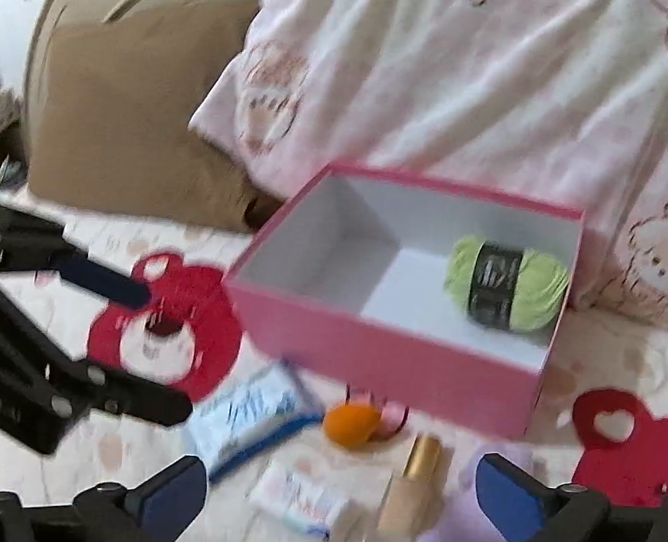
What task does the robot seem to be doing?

Putting small items into a box

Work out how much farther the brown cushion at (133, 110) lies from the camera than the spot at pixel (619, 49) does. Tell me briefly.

The brown cushion at (133, 110) is 32.6 centimetres farther back.

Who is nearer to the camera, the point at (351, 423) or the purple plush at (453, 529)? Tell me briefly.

The purple plush is the nearer one.

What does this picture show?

A robot gripper is near an open pink box holding green yarn, with several small items in front of it on bedding printed with red bears.

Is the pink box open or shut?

Open

